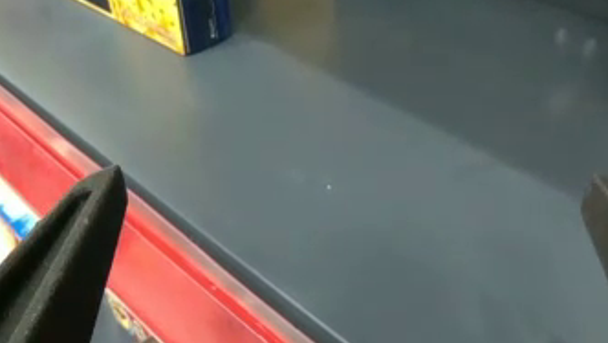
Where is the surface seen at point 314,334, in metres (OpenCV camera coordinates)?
(0.003, 0.052, 0.188)

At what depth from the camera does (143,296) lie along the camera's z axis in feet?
0.789

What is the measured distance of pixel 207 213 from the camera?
235 mm

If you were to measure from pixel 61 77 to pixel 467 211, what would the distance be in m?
0.223

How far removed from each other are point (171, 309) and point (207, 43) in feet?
0.537

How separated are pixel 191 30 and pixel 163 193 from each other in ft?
0.386

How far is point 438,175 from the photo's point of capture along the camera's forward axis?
24.0 centimetres

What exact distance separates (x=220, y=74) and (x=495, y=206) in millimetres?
159

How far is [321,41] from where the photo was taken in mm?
331

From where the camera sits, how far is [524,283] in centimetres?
19.6

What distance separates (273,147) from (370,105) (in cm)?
5.3

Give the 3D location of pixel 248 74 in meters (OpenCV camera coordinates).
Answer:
(-0.028, -0.049, 0.311)

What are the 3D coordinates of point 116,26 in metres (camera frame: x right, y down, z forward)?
(-0.111, -0.086, 0.363)

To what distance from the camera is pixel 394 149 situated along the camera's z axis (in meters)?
0.254

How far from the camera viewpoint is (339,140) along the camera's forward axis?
0.859 ft

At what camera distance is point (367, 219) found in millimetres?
225

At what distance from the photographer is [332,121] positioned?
273mm

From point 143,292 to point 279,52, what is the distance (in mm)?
149
